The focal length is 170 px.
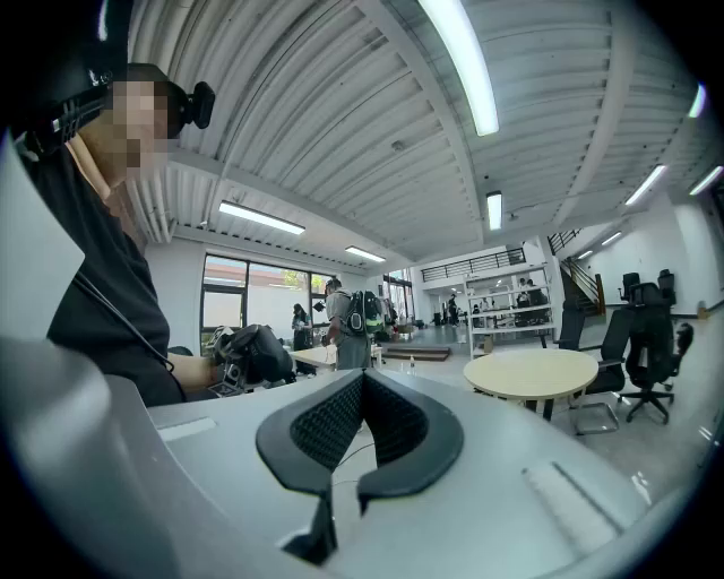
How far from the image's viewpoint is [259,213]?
1.909 m

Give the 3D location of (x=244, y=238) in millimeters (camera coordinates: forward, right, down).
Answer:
(3095, -2499, -1057)

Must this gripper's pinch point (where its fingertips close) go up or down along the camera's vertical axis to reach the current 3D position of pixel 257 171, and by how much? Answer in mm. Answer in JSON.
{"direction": "up", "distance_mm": 1435}

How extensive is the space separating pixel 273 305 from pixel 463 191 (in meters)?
4.513

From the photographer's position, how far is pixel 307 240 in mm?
3567

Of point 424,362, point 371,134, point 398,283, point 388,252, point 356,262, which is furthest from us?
point 398,283

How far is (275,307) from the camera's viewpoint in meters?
3.905

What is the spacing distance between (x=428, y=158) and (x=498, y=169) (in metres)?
1.041

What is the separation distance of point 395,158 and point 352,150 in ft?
1.623

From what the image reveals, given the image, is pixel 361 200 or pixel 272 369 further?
pixel 361 200

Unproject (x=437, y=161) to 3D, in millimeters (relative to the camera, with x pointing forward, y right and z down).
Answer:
(1653, 873, -1507)

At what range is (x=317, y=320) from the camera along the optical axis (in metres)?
4.801

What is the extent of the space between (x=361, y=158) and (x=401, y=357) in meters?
4.599

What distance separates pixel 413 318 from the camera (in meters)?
7.184

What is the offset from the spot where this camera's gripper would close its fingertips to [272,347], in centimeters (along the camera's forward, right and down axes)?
(19.9, -17.5, 6.6)

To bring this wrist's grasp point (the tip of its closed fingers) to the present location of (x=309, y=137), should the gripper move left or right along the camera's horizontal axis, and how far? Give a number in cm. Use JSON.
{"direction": "left", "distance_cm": 52.0}

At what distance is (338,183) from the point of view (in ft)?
6.612

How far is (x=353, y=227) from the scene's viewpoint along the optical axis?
2970mm

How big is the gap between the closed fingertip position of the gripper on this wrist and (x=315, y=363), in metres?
2.064

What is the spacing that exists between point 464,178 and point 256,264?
4308 millimetres

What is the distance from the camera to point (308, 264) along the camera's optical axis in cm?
445.2

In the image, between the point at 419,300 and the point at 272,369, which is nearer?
the point at 272,369

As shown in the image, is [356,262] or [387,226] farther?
[356,262]

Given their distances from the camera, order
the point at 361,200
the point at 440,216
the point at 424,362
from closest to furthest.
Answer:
the point at 361,200 → the point at 440,216 → the point at 424,362

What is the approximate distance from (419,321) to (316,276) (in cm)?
480.9

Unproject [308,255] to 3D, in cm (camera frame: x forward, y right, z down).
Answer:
(438.7, -147.7, -88.6)

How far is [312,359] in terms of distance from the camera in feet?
6.550
